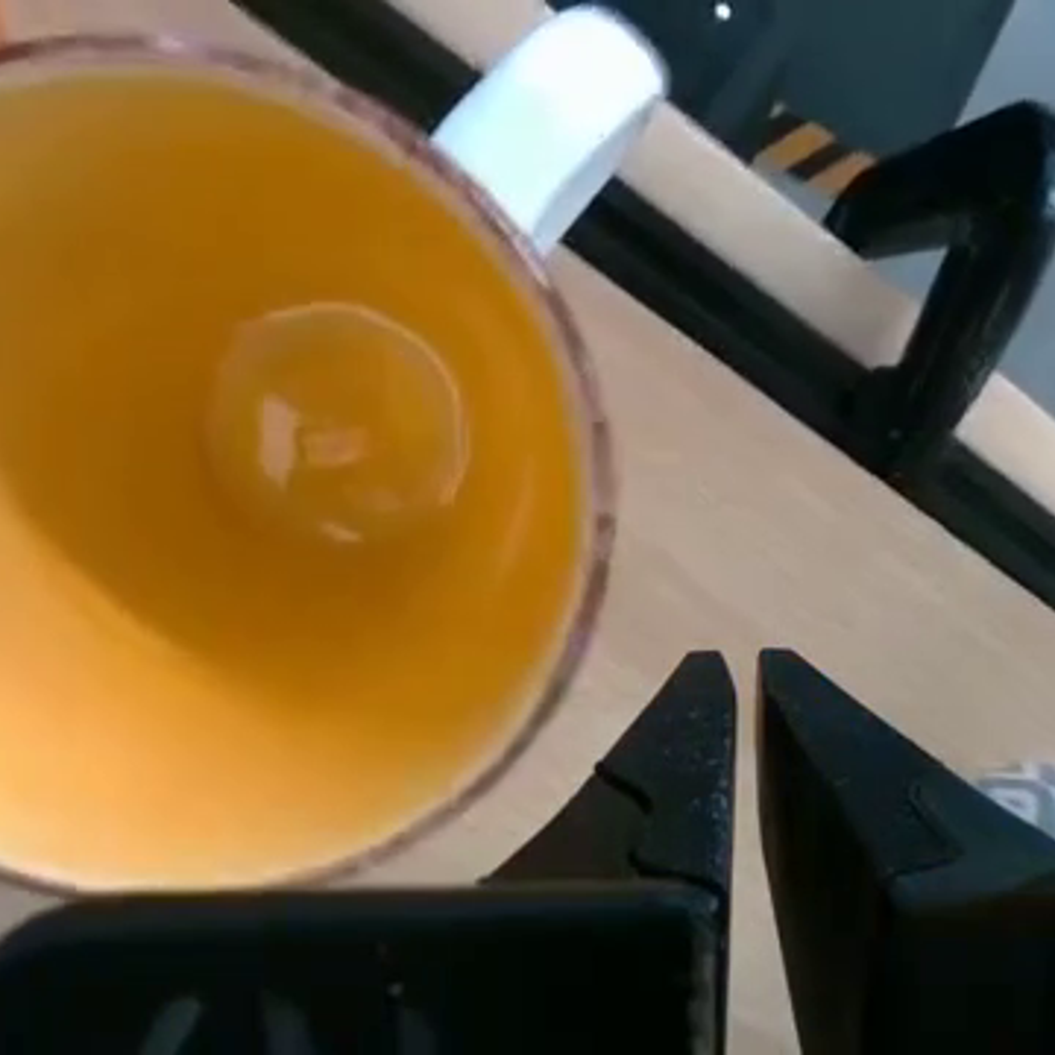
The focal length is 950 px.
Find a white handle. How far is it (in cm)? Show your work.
Pixel: (537, 133)
Endpoints: (504, 58), (613, 168)
Size in the image = √((613 − 504)² + (168 − 58)²) = 155 px
Physical size ≈ 1.8 cm
Depth = focal length × physical size / size in the image = 950 × 1.8 / 155 = 11.0 cm
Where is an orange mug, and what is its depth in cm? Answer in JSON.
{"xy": [42, 265], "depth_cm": 10.5}
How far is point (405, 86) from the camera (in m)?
0.19
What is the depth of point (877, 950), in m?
0.06
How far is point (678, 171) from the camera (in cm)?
22.4
